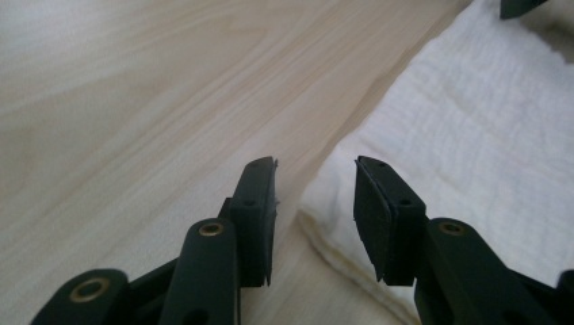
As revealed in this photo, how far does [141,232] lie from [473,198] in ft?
0.54

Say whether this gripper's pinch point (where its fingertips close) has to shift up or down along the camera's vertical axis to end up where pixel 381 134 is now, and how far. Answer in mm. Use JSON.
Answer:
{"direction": "up", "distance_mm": 23}

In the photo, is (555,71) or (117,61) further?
(555,71)

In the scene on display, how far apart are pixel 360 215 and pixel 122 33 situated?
0.509 feet

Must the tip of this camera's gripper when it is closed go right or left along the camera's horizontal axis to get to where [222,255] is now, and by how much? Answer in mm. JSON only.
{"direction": "left", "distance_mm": 23}

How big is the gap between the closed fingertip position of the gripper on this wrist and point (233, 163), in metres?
0.04

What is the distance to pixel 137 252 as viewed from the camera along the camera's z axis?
110mm

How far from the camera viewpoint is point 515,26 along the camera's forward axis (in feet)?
0.89

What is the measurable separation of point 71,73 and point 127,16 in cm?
4.9

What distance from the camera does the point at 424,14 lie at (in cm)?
25.1

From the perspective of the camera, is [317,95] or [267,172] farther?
[317,95]

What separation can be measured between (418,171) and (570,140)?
145 mm

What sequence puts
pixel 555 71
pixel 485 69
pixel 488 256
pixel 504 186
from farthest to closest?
pixel 555 71, pixel 485 69, pixel 504 186, pixel 488 256

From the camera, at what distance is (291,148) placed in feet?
0.49

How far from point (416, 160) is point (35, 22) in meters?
0.21

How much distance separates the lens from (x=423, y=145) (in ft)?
0.55

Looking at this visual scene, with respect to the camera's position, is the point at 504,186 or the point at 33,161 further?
the point at 504,186

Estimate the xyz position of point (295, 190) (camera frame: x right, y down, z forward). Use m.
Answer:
(0.004, 0.013, 0.139)

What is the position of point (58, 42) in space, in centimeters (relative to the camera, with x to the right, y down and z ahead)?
(-11.3, -5.9, 14.4)

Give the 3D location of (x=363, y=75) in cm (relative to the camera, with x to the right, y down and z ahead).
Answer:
(5.0, -5.7, 19.2)

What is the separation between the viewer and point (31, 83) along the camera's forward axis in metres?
0.13

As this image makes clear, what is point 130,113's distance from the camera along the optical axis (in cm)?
13.6

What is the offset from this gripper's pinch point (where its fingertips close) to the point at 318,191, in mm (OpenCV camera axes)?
(5, 6, 27)

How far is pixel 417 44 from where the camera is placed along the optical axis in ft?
0.74

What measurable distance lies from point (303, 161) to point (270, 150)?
18mm

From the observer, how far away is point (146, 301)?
6.3 centimetres

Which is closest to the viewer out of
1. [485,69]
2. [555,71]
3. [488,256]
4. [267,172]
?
[488,256]
